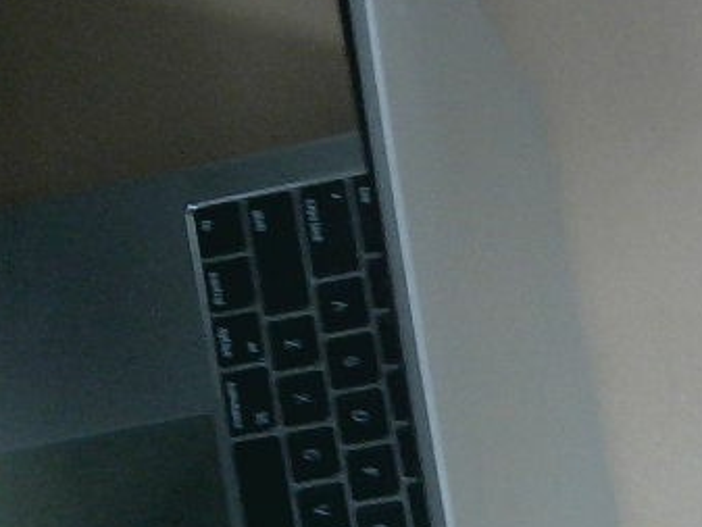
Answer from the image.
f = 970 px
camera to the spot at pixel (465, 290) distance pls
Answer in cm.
Estimated at 17.0 cm.
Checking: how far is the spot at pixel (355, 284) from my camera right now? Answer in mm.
I'd say 327 mm.
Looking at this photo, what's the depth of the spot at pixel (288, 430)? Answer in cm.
Estimated at 32.8 cm.
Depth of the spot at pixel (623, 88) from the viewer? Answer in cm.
Its depth is about 32.2 cm.
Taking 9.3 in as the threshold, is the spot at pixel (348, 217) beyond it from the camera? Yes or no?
yes
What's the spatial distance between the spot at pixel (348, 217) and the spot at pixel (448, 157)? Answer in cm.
Somewhere around 15.3 cm.
